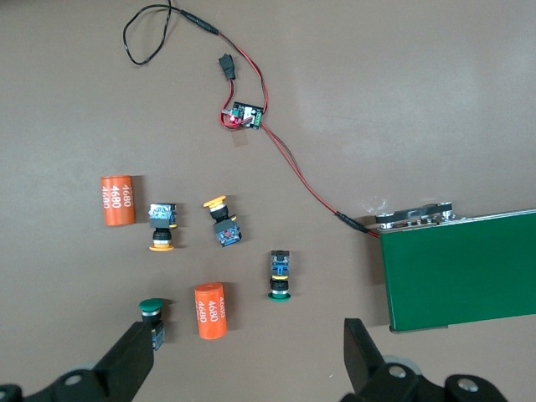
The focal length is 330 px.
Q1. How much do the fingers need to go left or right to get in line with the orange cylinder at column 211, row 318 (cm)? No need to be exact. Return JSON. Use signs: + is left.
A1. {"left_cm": 8}

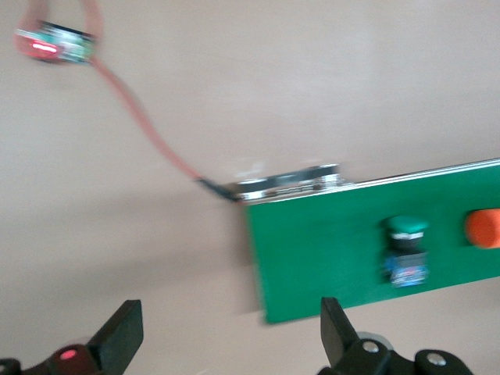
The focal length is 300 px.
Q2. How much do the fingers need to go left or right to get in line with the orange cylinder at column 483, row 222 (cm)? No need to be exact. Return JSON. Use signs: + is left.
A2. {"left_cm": -28}

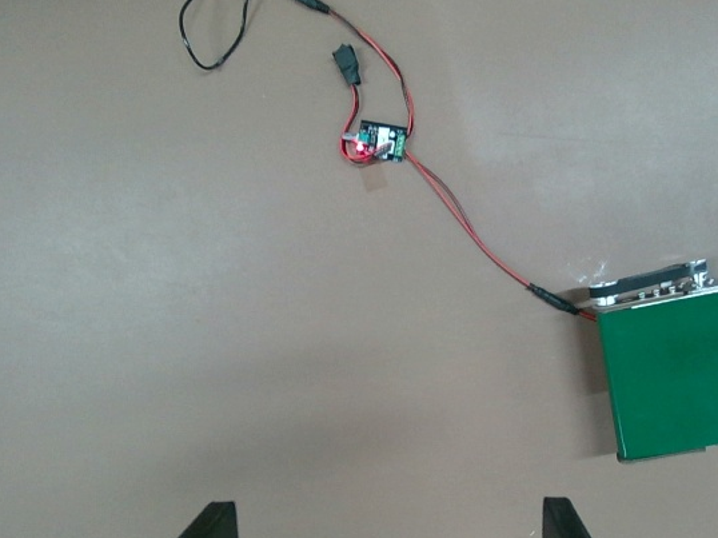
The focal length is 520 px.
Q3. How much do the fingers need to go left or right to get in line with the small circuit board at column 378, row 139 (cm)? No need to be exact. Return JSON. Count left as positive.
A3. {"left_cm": 4}

